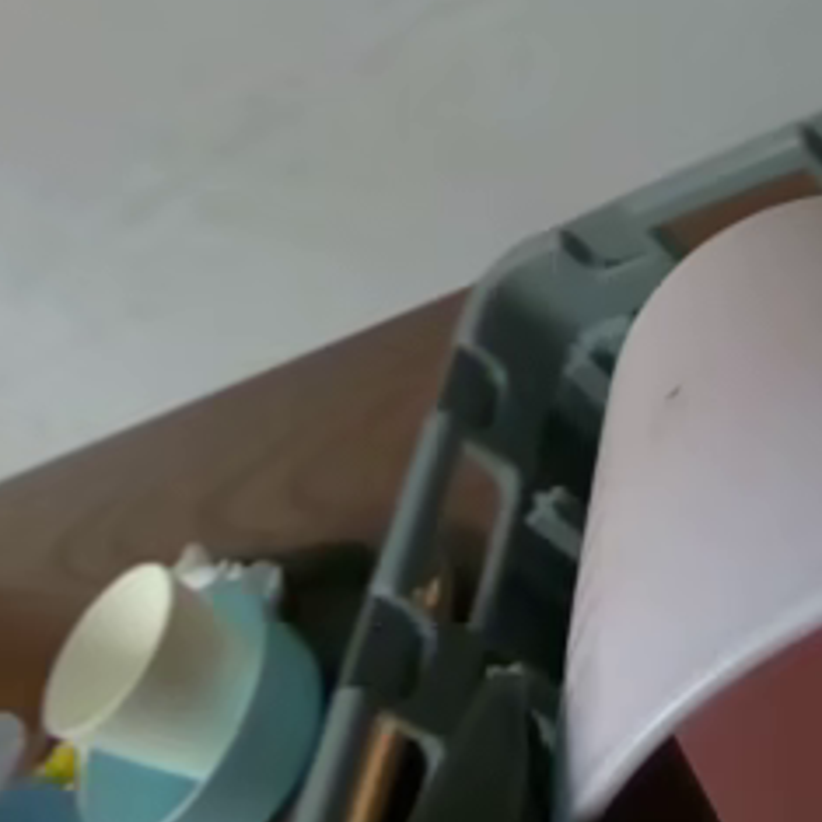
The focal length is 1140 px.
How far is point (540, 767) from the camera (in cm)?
7.8
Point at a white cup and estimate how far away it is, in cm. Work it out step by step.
Pixel: (148, 683)
Endpoints: (116, 754), (198, 591)
Size in pixels = √((198 - 116)² + (754 - 591)²) = 182 px
Real size ≈ 6.7 cm
Distance from the camera = focal length × real size / size in pixels = 1140 × 6.7 / 182 = 42.0 cm
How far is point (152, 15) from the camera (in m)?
0.530
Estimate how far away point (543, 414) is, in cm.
40.5
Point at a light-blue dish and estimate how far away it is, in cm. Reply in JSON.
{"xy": [155, 813], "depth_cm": 45.2}
